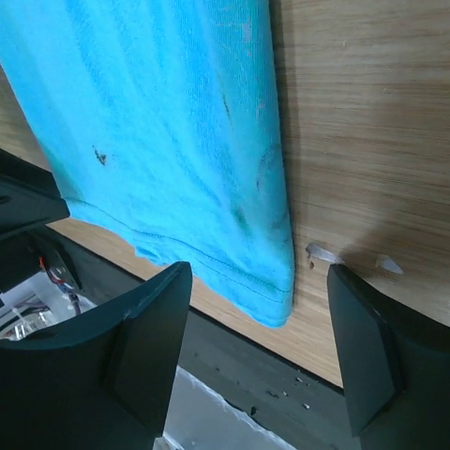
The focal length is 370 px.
Please report the left/right offset of the small white scrap at 384,262 from the gripper. Use cm. Count right as positive.
Answer: 4.6
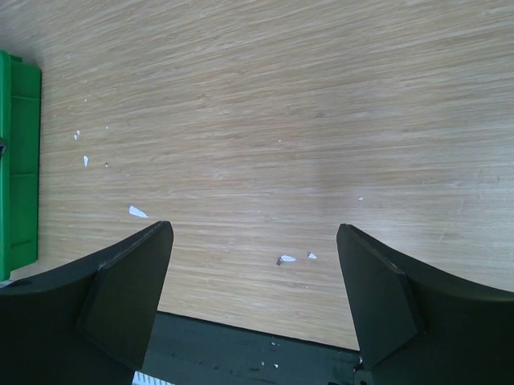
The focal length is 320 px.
Please report the left/right offset of the small white scrap at 132,210 from the gripper. Use cm. Positive means right.
Answer: -17.6
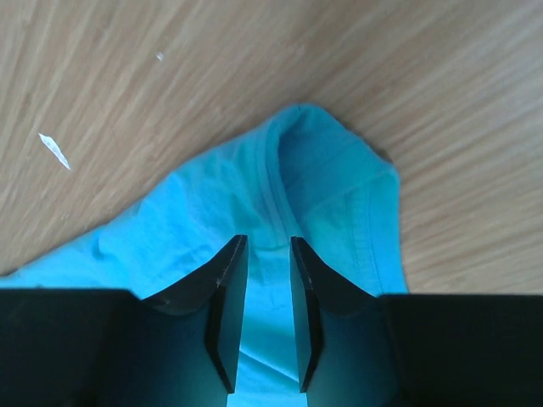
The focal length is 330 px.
Please report the left/right offset of the small white scrap at 49,143 from the gripper. Use cm. Count right as positive.
Answer: -14.7
